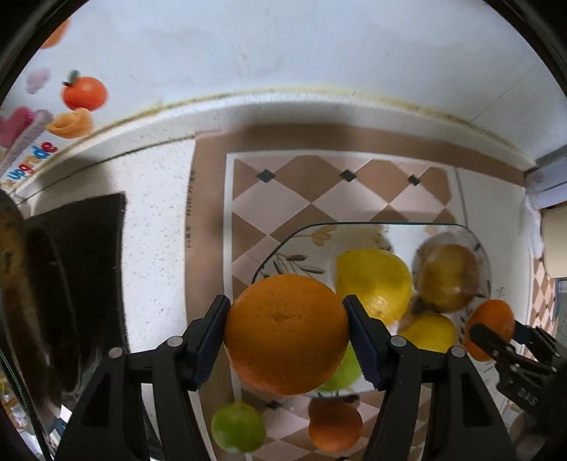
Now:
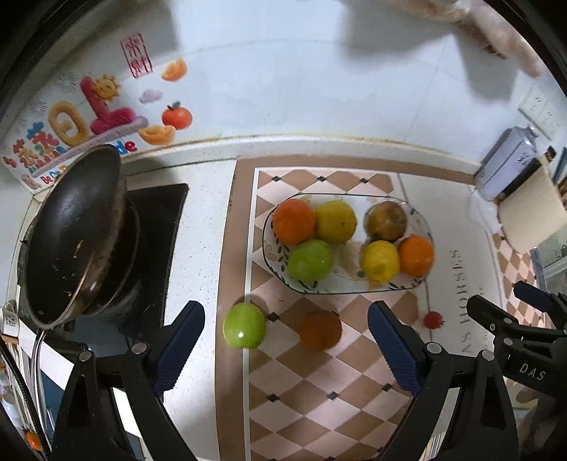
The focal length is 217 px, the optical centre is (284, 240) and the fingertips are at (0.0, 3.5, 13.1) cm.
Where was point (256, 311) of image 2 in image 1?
[251, 418]
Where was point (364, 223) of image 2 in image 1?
[415, 269]
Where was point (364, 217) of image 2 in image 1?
[415, 256]
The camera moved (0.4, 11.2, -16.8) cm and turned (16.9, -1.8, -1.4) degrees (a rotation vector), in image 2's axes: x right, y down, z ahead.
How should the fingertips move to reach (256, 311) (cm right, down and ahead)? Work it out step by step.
Same point in image 1: (251, 418)
Lens distortion: too large to triangulate
Estimated depth ≈ 26.0 cm
Right of the camera ≈ -3.6 cm
Down from the camera ≈ 8.8 cm
Offset = (right, down, depth) - fingertips = (-3.6, 8.8, 26.0) - (0.0, 3.5, 13.1) = (-3.6, 5.3, 12.9) cm
Between the fingers? no
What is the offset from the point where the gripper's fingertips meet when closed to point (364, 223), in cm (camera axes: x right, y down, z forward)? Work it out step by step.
Same point in image 1: (415, 269)
Lens distortion: significant, but it mostly cancels in the depth
Corrected for the turn = (415, 269) rotated by (-16.9, 1.8, 1.4) degrees = (436, 344)
Parallax in y = 344 - 223 = 121 px
Pixels from centre = 344 - 240 = 104 px
Depth = (focal length * move down - pixels from centre * move ahead) / parallax = (217 * 11.2 - 104 * (-16.8)) / 121 = (2430.4 - (-1747.2)) / 121 = 4177.6 / 121 = 34.5 cm
Right of the camera ≈ 13.4 cm
Down from the camera ≈ -2.9 cm
Offset = (right, down, depth) - fingertips = (13.4, -2.9, 34.5) - (0.0, 3.5, 13.1) = (13.4, -6.4, 21.4) cm
Between the fingers? no
